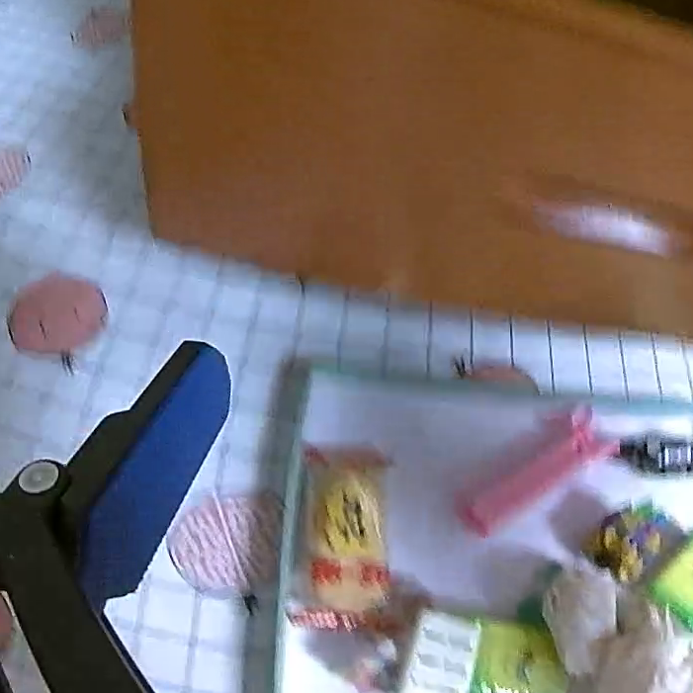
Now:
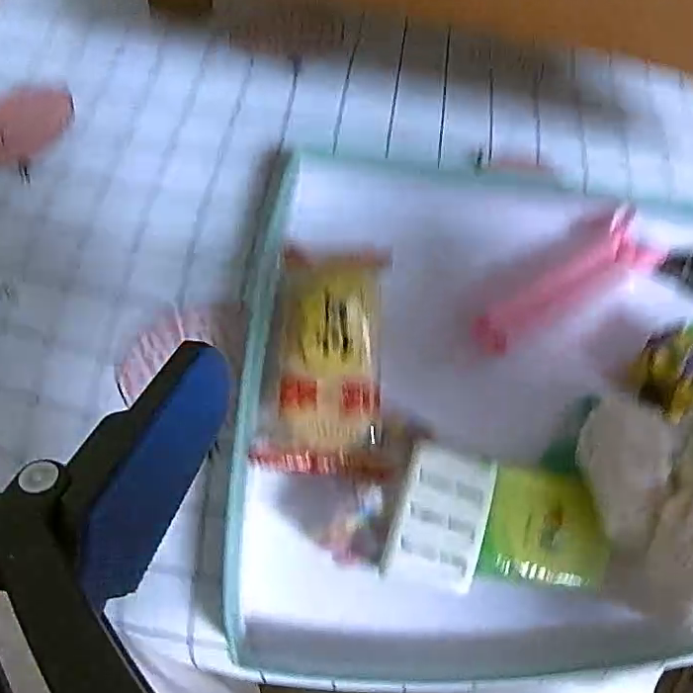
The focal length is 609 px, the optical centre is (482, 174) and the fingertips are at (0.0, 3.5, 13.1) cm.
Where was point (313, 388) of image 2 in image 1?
[338, 567]
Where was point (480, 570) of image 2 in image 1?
out of view
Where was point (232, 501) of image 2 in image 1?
[278, 650]
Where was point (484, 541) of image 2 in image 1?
[473, 676]
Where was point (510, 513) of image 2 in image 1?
[492, 655]
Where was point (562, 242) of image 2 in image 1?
[532, 439]
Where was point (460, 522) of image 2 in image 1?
[453, 664]
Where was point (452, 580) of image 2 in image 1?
out of view
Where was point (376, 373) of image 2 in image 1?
[385, 552]
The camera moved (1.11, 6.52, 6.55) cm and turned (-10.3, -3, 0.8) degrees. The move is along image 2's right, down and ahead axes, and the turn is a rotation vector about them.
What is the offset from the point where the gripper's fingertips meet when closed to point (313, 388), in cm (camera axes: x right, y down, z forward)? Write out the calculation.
In image 1: (338, 567)
Lens distortion: too large to triangulate
Estimated depth ≈ 22.5 cm
Right of the camera ≈ -6.7 cm
Down from the camera ≈ 8.5 cm
Offset = (right, down, depth) − fingertips = (-6.7, 8.5, 22.5) − (0.0, 3.5, 13.1) = (-6.7, 5.0, 9.4) cm
If I closed now, would that point be between the fingertips? no
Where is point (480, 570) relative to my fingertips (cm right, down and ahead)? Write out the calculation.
In image 1: out of view, so can't triangulate
Estimated depth ≈ 20.1 cm
Right of the camera ≈ -0.1 cm
Down from the camera ≈ 15.4 cm
Offset = (right, down, depth) − fingertips = (-0.1, 15.4, 20.1) − (0.0, 3.5, 13.1) = (-0.1, 11.9, 7.0) cm
If I closed now, would that point be between the fingertips? no
